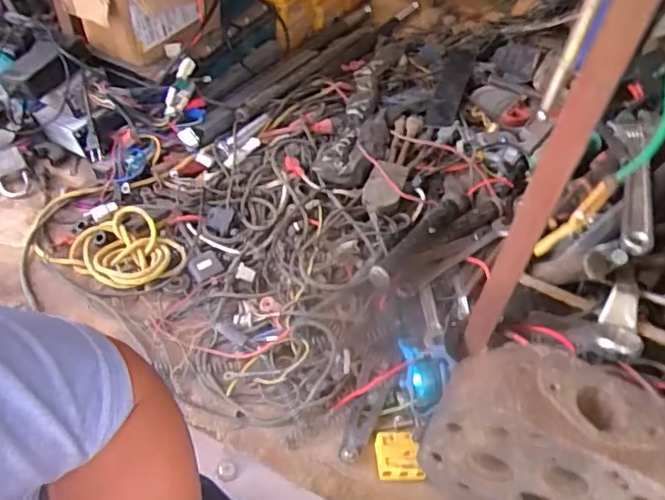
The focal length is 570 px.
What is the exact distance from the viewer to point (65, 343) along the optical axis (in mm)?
308

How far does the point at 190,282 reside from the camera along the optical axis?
65.3cm

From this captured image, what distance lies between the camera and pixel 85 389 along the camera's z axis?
303 mm

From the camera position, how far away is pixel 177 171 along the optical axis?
74.4 centimetres

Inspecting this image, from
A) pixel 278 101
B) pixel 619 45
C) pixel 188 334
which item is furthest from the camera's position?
pixel 278 101

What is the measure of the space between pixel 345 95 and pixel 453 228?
0.33m

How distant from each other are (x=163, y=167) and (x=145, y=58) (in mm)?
173

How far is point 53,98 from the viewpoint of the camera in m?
0.76

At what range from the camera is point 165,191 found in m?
0.73

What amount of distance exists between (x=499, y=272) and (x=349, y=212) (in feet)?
0.79

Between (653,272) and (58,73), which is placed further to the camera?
(58,73)

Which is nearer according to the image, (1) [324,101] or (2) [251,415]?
(2) [251,415]

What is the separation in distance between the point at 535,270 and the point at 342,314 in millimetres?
207

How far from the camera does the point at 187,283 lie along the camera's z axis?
654mm

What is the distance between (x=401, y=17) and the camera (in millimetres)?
1122

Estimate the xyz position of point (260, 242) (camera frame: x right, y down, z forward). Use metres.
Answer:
(-0.087, -0.009, 0.687)

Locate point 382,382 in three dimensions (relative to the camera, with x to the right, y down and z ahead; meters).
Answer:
(0.050, 0.134, 0.572)

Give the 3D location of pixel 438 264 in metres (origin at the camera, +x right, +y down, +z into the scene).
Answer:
(0.124, 0.017, 0.663)

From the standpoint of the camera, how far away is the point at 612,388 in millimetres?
434

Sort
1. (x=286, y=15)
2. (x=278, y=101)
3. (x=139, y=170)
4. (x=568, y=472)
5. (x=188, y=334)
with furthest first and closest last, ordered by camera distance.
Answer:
(x=286, y=15), (x=278, y=101), (x=139, y=170), (x=188, y=334), (x=568, y=472)

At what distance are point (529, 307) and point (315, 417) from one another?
243 millimetres

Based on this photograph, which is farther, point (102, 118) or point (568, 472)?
point (102, 118)

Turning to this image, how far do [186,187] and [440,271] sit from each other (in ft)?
1.12
